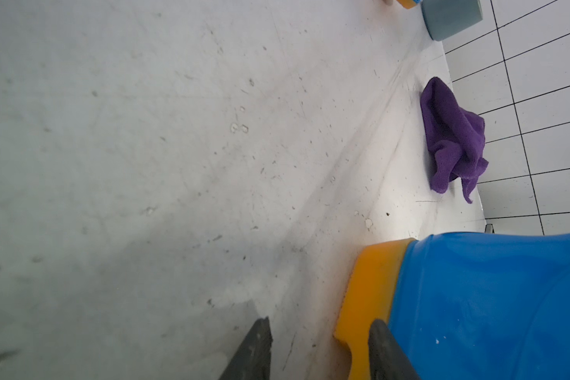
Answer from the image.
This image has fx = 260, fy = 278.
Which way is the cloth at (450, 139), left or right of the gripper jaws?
right

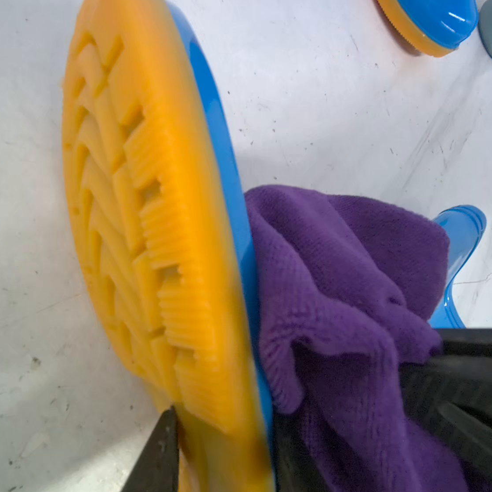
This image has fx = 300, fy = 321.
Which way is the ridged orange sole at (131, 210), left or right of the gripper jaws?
left

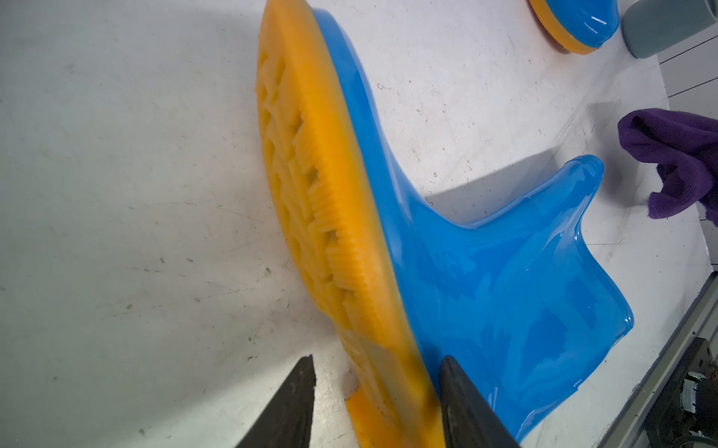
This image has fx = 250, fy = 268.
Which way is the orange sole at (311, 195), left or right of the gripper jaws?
left

